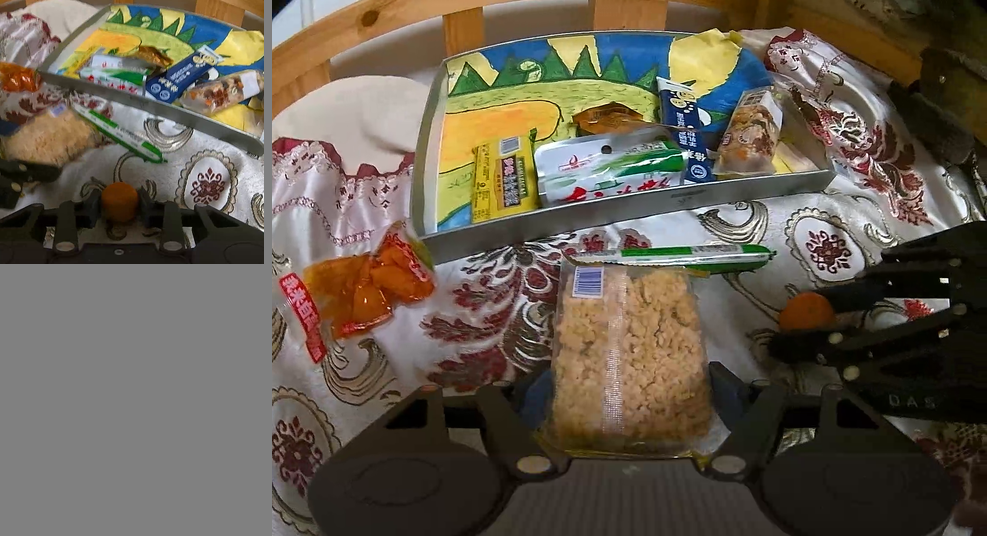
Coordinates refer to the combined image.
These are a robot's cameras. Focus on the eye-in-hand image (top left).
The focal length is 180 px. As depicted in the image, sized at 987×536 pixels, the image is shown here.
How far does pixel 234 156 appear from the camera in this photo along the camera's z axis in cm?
17.4

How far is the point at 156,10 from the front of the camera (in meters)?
0.330

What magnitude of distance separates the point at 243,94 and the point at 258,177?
10.0 cm

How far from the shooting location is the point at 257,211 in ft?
0.427

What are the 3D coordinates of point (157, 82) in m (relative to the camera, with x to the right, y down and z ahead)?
(0.033, -0.063, 0.227)

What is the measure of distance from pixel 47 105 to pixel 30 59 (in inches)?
7.08

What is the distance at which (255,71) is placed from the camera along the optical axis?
7.69 inches

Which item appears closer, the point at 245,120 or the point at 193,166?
the point at 193,166

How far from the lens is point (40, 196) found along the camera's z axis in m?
0.158

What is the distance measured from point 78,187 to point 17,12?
48.0 centimetres

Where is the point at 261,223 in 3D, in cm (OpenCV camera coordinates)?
(12.3, 7.9, 12.2)

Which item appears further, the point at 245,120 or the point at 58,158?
the point at 245,120

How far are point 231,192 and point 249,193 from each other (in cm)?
2.0

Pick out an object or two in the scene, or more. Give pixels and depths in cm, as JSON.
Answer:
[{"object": "orange ball", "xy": [119, 202], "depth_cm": 11.7}, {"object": "rice-cake pack", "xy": [50, 137], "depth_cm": 17.8}, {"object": "tray", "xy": [141, 102], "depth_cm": 21.6}]

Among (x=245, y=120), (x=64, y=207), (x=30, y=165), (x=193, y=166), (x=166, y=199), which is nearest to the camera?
(x=64, y=207)

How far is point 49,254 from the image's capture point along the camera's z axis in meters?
0.045

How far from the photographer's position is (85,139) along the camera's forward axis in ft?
0.606

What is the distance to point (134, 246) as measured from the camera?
54 millimetres
